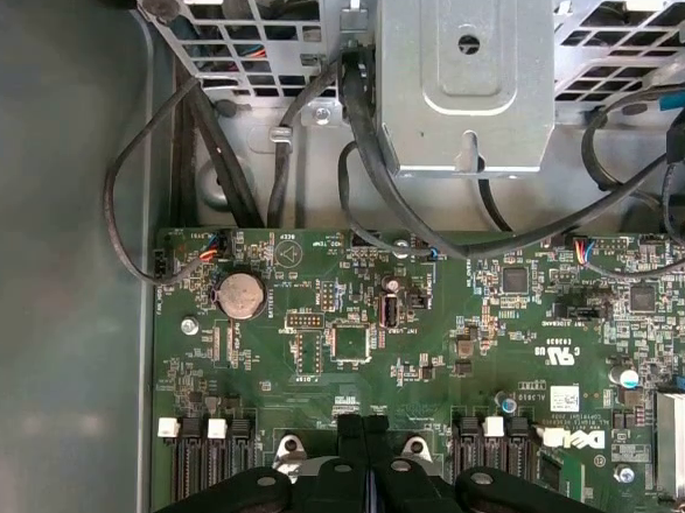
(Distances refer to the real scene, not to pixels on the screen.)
- Straight-line distance, point column 148, row 57 to point column 472, row 452? Reply in plain English.
- It's about 0.224 meters.
- At what distance from the camera does point column 69, row 65 appear? Reply in plain English.
- It's 0.145 meters away.
- Measure point column 670, row 491 to point column 651, row 47, straight line. Reply in plain English.
- Best guess: 0.183 meters.
- Please give distance of point column 69, row 65 from point column 347, row 274. Reply in plain English.
- It's about 0.129 meters.
- Please report the distance between the lens and point column 472, row 452. Reply in plain English.
- 0.202 meters or so.
- Which is further off, point column 651, row 47 or point column 148, row 57? Reply in plain English.
- That would be point column 148, row 57.
- Would you say point column 670, row 491 lies more than 0.33 meters from where the camera is?
- nope
- Please tell me the depth of point column 347, row 274 as seen from the camera. Reply in plain English.
- Point column 347, row 274 sits about 0.208 meters away.
